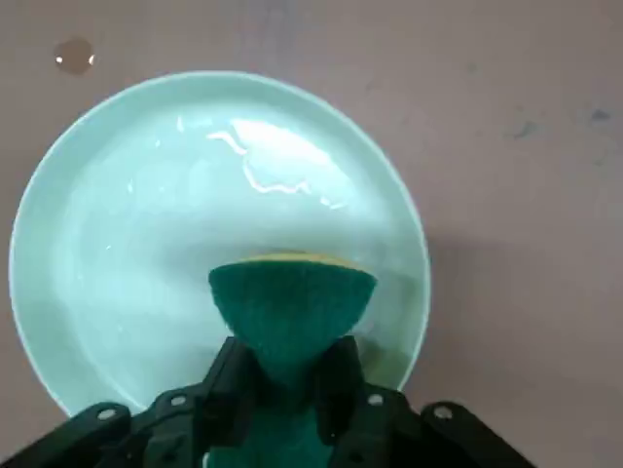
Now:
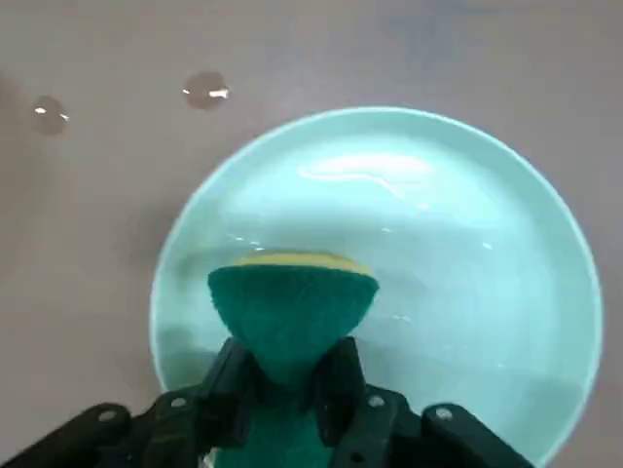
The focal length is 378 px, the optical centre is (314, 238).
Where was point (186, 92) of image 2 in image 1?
[55, 57]
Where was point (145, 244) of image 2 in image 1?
[18, 202]
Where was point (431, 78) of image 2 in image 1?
[284, 50]
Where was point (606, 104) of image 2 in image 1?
[446, 80]
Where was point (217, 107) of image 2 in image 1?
[85, 72]
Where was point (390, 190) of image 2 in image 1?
[244, 155]
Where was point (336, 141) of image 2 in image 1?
[190, 106]
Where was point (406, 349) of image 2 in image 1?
hidden
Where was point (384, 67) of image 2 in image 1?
[240, 39]
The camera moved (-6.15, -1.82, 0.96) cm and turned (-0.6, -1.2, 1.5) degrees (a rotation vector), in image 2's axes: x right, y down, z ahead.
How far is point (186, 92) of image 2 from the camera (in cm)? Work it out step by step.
Same point in image 1: (55, 57)
Lens distortion: small
With the camera's turn undone = (55, 57) rotated by (0.6, 1.2, -1.5) degrees = (61, 61)
Disparity in x = 61 - 186 = -125 px
Pixels from centre = 61 - 314 = -253 px
Depth = (focal length * move right - pixels from centre * move ahead) / disparity = (378 * (-6.15) - (-253) * 0.96) / (-125) = (-2324.7 - (-242.88)) / (-125) = -2081.82 / (-125) = 16.7 cm
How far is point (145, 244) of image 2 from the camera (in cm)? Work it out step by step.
Same point in image 1: (18, 202)
Lens distortion: small
With the camera's turn undone = (18, 202) rotated by (0.6, 1.2, -1.5) degrees = (29, 206)
Disparity in x = 29 - 145 = -116 px
Pixels from centre = 29 - 314 = -285 px
Depth = (focal length * move right - pixels from centre * move ahead) / disparity = (378 * (-6.15) - (-285) * 0.96) / (-116) = (-2324.7 - (-273.6)) / (-116) = -2051.1 / (-116) = 17.7 cm
